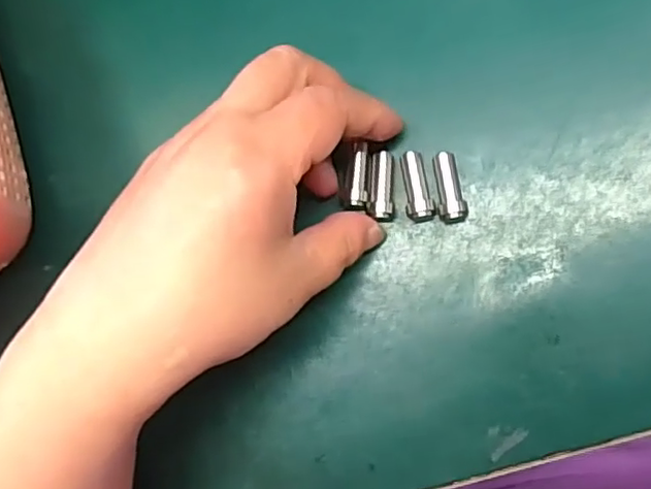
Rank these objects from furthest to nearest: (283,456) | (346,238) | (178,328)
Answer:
(283,456), (346,238), (178,328)

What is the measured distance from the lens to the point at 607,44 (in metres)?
0.24

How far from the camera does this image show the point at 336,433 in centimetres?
25.2

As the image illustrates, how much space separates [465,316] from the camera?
24.6 cm

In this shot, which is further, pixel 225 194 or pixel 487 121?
pixel 487 121

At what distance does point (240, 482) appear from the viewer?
10.18 inches

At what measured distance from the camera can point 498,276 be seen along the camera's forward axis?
0.802ft

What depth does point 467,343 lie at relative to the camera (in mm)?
246

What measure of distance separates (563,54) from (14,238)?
0.769 feet

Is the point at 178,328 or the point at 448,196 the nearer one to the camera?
the point at 178,328

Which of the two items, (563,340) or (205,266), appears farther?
(563,340)

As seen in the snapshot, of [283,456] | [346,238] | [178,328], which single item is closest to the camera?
[178,328]

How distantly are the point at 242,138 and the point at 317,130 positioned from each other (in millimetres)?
24

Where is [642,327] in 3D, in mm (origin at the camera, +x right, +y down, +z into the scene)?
(118, 31, 233)

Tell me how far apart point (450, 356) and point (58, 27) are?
0.738 ft

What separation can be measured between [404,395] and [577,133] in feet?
0.40

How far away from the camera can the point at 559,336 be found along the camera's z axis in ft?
0.78

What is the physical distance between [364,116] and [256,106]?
4.0cm

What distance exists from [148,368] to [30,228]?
0.420 feet

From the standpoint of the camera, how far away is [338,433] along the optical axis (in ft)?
0.82

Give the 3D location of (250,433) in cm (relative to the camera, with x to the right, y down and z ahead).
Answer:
(-3.0, 7.6, 26.0)

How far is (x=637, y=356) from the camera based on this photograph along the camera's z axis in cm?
23.3

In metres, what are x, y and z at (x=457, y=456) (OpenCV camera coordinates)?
(0.051, 0.081, 0.244)
